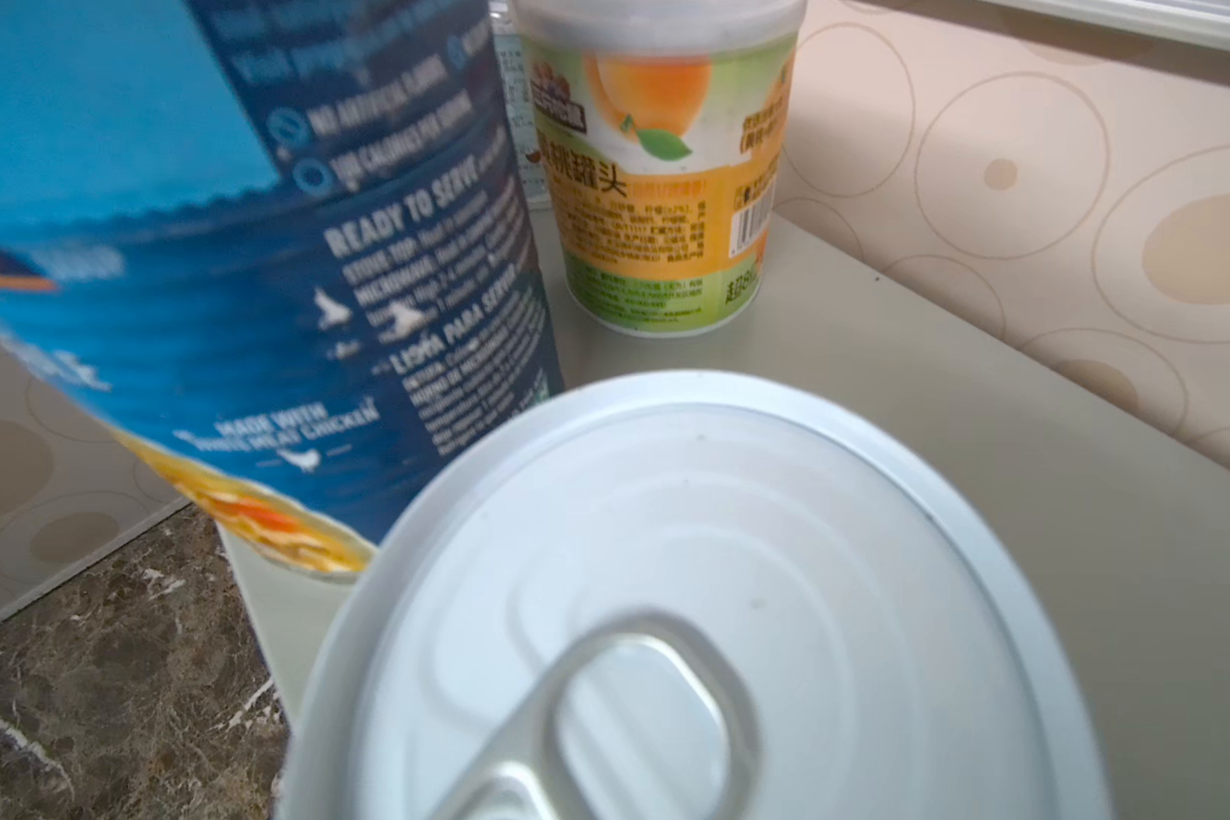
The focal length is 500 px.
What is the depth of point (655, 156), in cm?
12.2
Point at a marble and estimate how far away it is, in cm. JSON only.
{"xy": [129, 726], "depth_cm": 39.6}
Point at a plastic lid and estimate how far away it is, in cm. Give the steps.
Pixel: (613, 7)
Opposite edges: (512, 8), (804, 8)
Span in the image = 804 − 512 = 292 px
Physical span ≈ 6.6 cm
Distance = focal length × physical span ÷ span in the image = 500 × 6.6 ÷ 292 = 11.3 cm
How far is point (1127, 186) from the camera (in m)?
0.27
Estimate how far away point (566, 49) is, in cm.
11.0
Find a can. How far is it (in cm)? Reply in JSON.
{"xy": [254, 250], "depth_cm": 5.9}
